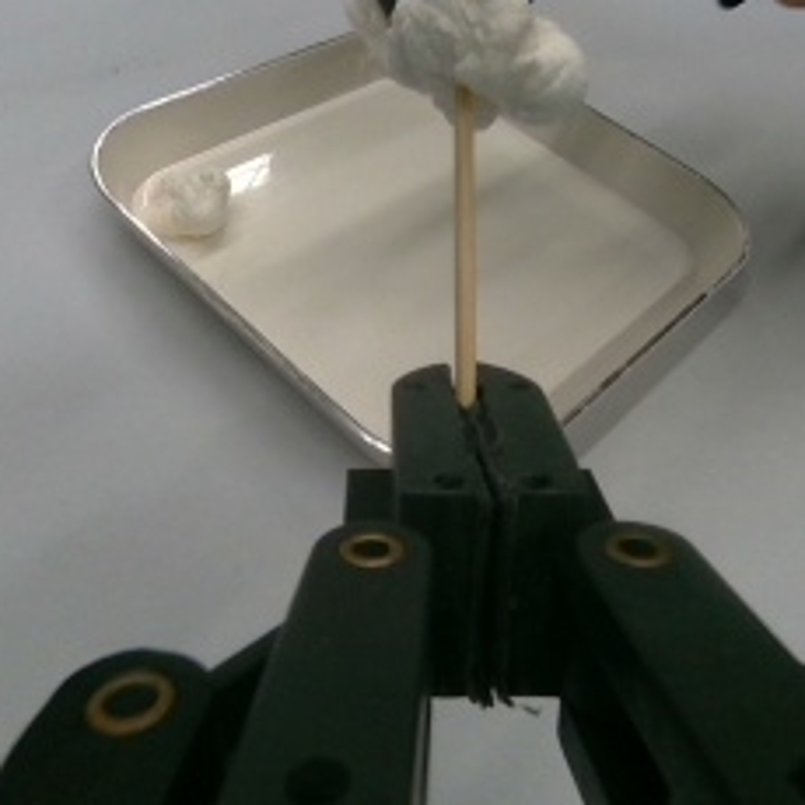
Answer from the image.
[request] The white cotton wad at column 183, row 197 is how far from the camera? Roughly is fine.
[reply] 20 cm
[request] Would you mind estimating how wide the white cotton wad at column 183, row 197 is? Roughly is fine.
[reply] 2 cm
